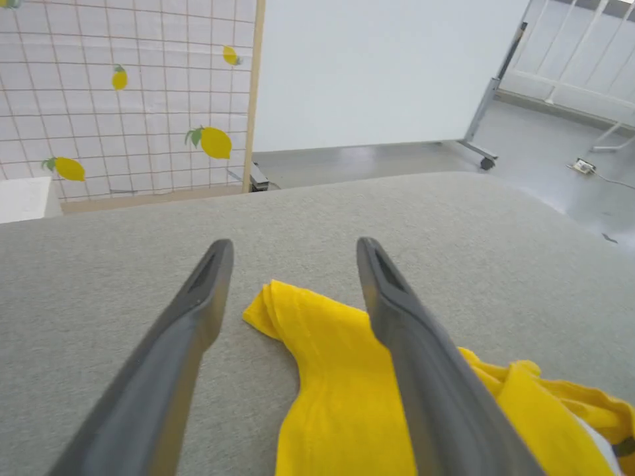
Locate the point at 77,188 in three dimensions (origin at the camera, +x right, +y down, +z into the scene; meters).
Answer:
(-0.565, -0.118, 0.695)

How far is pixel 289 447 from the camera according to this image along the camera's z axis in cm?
16.5

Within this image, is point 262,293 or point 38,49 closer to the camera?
point 262,293

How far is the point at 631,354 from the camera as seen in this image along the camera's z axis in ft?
0.953

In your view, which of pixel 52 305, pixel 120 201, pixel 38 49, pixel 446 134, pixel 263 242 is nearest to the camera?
pixel 52 305

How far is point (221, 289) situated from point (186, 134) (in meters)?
0.769

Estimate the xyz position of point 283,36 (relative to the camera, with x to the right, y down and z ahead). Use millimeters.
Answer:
(-97, -585, 899)

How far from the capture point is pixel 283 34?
896mm

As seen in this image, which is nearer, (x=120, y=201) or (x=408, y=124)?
(x=120, y=201)

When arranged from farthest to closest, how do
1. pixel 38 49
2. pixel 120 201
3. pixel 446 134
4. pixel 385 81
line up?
pixel 446 134, pixel 385 81, pixel 120 201, pixel 38 49

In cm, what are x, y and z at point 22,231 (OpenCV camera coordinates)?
(-25.7, -0.5, 25.0)

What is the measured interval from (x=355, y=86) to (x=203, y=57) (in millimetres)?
621

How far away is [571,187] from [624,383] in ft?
5.068

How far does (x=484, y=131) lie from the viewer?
74.07 inches

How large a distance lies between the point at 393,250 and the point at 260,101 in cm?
83.0

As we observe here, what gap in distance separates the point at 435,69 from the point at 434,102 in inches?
5.78

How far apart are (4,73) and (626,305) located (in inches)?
38.33

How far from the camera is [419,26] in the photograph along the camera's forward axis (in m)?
1.113

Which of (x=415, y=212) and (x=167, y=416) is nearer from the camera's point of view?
(x=167, y=416)

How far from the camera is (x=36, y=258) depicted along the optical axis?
9.07 inches

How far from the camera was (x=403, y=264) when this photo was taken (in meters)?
0.318

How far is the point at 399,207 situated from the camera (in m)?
0.415

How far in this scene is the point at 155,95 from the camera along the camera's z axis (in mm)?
661
